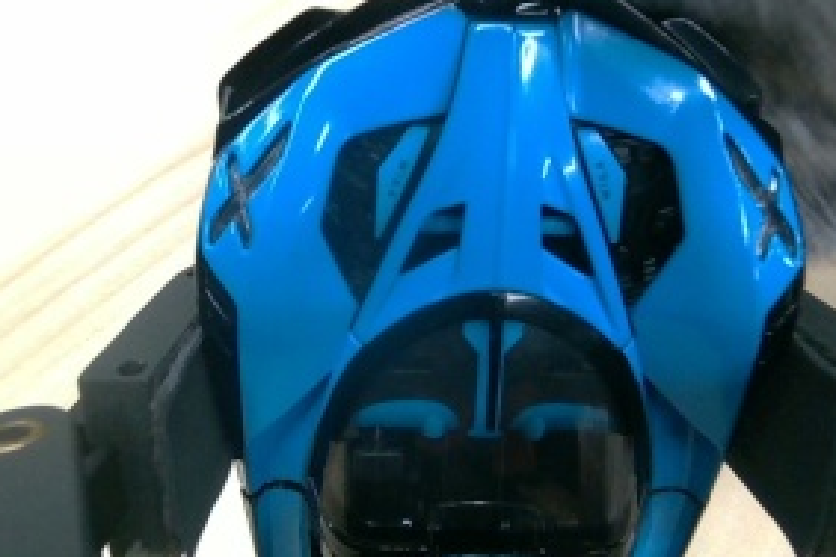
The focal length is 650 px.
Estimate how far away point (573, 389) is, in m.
0.066
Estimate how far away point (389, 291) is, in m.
0.065
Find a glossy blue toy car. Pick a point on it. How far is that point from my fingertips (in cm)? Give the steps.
Where the fingertips would meet: at (461, 294), depth ≈ 11.4 cm
Glossy blue toy car: at (499, 244), depth ≈ 6.3 cm
Forward = object depth − fingertip depth = 6.3 − 11.4 = -5.1 cm
Right of the fingertips ≈ 0.0 cm
Down from the fingertips ≈ -0.8 cm
Distance = √(forward² + right² + down²) = √((-5.1)² + 0.0² + (-0.8)²) = 5.2 cm
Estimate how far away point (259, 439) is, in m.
0.072
